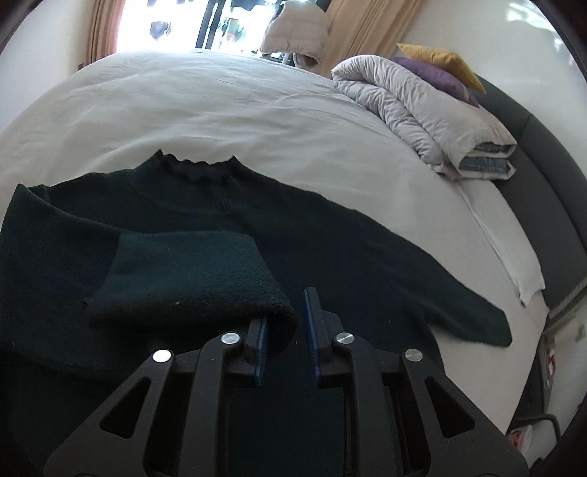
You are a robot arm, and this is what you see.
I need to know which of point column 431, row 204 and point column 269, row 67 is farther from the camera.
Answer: point column 269, row 67
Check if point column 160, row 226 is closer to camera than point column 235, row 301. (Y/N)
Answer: N
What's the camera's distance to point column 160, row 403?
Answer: 4.1 centimeters
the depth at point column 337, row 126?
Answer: 49.2 centimeters
